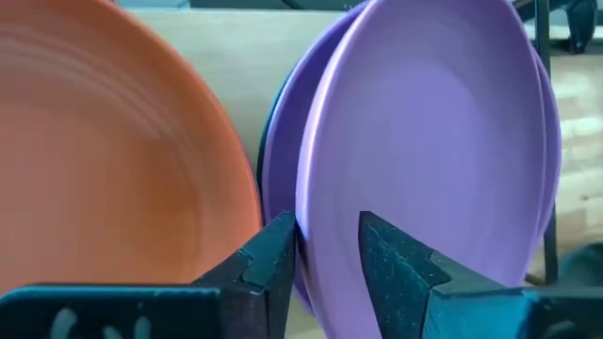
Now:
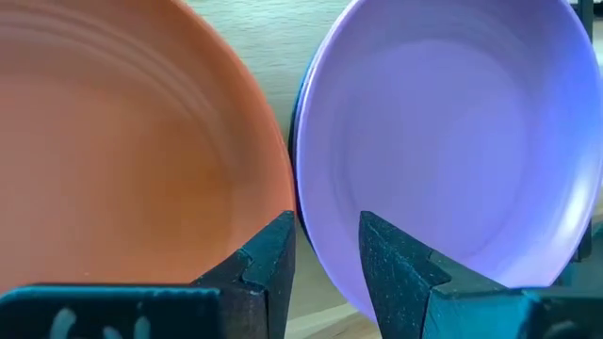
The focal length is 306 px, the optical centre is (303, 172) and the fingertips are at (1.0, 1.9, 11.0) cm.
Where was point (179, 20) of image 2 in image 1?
[149, 47]
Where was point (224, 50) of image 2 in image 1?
[192, 76]
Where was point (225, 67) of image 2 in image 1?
[194, 92]
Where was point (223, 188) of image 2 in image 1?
[193, 209]
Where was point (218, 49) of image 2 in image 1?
[186, 75]
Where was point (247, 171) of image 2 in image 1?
[215, 192]
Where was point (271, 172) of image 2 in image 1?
[238, 194]
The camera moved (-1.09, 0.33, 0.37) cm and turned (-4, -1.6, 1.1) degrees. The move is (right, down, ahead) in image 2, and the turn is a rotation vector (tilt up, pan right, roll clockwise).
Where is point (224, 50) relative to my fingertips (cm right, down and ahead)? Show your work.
In image 1: (192, 76)
Lens distortion: small
Without the rotation = (192, 76) rotated by (4, 1.6, -1.1) degrees = (197, 55)
Shift in x = 197 - 224 = -27 px
Pixels from centre = 197 - 303 = -106 px
Depth = (focal length * move right - pixels from centre * move ahead) / shift = (306 * (-1.09) - (-106) * 0.37) / (-27) = (-333.54 - (-39.22)) / (-27) = -294.32 / (-27) = 10.9 cm
Right of the camera = (x - centre x) * depth / focal length = (224 - 303) * 10.9 / 306 = -2.8 cm
Down from the camera = (y - centre y) * depth / focal length = (50 - 172) * 10.9 / 306 = -4.3 cm
From the fingertips = (right, down, depth) - fingertips = (-2.8, -4.3, 10.9) - (1.0, 1.9, 11.0) = (-3.8, -6.2, -0.1) cm
Would the fingertips close on that exact spot? no
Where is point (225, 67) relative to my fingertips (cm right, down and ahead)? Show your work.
In image 1: (194, 92)
Lens distortion: small
Without the rotation = (194, 92) rotated by (4, 1.6, -1.1) degrees = (200, 72)
Shift in x = 200 - 225 = -25 px
Pixels from centre = 200 - 303 = -103 px
Depth = (focal length * move right - pixels from centre * move ahead) / shift = (306 * (-1.09) - (-103) * 0.37) / (-25) = (-333.54 - (-38.11)) / (-25) = -295.43 / (-25) = 11.8 cm
Right of the camera = (x - centre x) * depth / focal length = (225 - 303) * 11.8 / 306 = -3.0 cm
Down from the camera = (y - centre y) * depth / focal length = (67 - 172) * 11.8 / 306 = -4.0 cm
From the fingertips = (right, down, depth) - fingertips = (-3.0, -4.0, 11.8) - (1.0, 1.9, 11.0) = (-4.0, -5.9, 0.8) cm
Would the fingertips close on that exact spot? no
